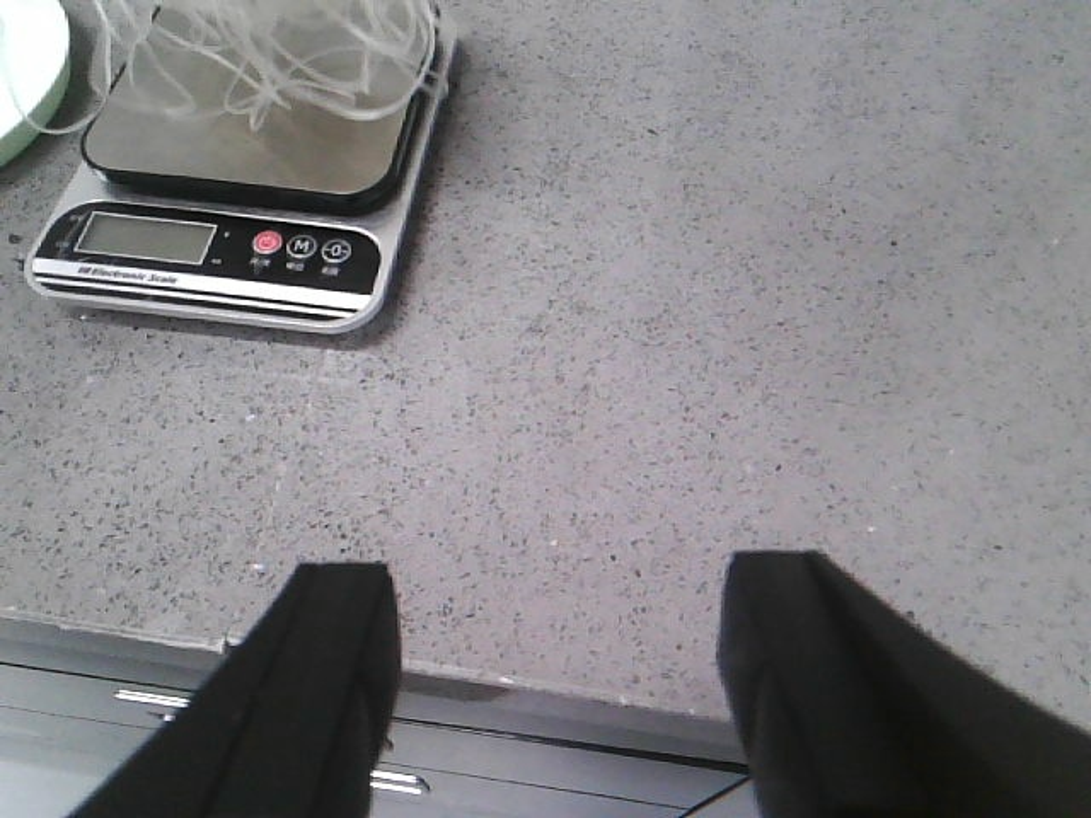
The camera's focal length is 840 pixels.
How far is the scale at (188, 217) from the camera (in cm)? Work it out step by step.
Actual size ≈ 14.2 cm
Edges: (82, 143), (418, 180)
Size in the image = √((418 − 82)² + (180 − 143)²) = 338 px
Depth = focal length × actual size ÷ size in the image = 840 × 14.2 ÷ 338 = 35.3 cm
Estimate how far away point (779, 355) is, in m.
0.35
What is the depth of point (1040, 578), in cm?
30.3
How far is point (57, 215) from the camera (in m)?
0.36
